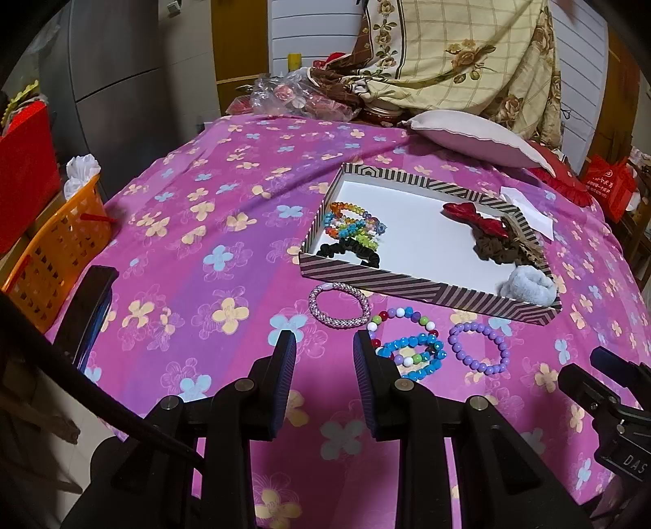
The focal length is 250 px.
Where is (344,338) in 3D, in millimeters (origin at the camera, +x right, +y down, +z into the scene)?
(18, 62, 233)

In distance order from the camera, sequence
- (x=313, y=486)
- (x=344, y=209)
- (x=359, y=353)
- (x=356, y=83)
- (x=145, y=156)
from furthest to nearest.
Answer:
(x=145, y=156) → (x=356, y=83) → (x=344, y=209) → (x=313, y=486) → (x=359, y=353)

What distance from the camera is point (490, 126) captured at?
456 mm

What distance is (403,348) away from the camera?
0.225m

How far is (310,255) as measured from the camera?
24.9cm

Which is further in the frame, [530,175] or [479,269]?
[530,175]

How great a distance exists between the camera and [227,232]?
0.327m

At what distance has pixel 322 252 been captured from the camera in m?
0.291

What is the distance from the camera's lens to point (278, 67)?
92.3cm

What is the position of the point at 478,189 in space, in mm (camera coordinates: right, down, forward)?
(326, -179, 444)

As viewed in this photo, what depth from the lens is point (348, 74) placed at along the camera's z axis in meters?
0.796

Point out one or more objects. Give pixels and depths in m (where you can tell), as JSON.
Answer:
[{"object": "purple bead bracelet", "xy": [479, 347]}, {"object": "orange basket", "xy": [57, 252]}, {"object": "multicolour bead bracelet", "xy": [402, 320]}, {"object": "pink beaded bracelet", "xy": [339, 305]}, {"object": "black scrunchie", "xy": [349, 245], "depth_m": 0.296}, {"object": "blue bead bracelet", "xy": [410, 354]}]

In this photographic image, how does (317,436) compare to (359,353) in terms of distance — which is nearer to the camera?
(359,353)

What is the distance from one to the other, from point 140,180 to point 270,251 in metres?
0.476

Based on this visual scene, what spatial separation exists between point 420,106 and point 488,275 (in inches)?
29.08

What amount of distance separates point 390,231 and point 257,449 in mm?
300

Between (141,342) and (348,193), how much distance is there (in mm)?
363

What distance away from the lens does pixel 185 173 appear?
46.9cm
